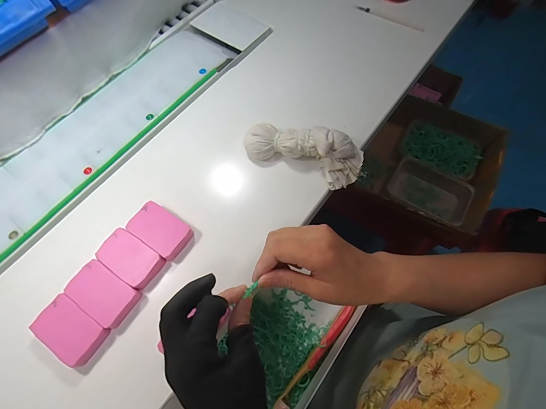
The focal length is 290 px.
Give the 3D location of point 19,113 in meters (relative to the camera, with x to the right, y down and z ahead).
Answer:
(-0.340, -0.123, 0.392)

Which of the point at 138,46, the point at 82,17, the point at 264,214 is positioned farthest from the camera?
the point at 264,214

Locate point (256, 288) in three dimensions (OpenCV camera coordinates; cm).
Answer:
(-1.5, 7.7, 26.6)

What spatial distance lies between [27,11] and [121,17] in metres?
0.133

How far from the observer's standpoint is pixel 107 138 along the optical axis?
1.380 ft

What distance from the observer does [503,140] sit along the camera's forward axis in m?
0.624

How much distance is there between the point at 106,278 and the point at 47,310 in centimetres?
6.7

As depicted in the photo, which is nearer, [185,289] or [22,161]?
[185,289]

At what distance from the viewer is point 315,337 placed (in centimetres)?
41.3

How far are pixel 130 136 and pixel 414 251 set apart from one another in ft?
2.188

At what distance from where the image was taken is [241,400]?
8.39 inches

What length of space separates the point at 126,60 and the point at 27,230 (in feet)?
0.998

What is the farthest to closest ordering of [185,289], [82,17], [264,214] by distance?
[264,214] → [82,17] → [185,289]

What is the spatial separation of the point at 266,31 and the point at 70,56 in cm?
30.9

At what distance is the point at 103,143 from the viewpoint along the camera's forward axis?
417 mm

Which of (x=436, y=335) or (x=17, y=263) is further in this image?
(x=17, y=263)

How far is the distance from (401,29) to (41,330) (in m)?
0.694

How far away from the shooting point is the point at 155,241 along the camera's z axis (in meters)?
0.343

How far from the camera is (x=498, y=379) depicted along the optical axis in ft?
0.614

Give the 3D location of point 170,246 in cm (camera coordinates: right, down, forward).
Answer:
(-12.1, 5.0, 34.2)

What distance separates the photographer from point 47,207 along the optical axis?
0.378 m

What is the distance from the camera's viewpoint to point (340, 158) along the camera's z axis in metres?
0.367

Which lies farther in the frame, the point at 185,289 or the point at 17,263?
the point at 17,263
